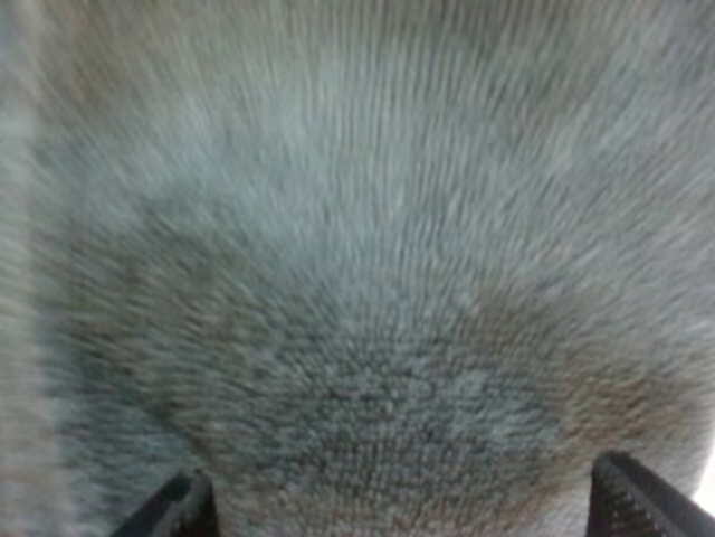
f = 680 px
What's the depth of the surface at x=509, y=292 in this frame? Roughly is fine.
Answer:
19 centimetres or so.
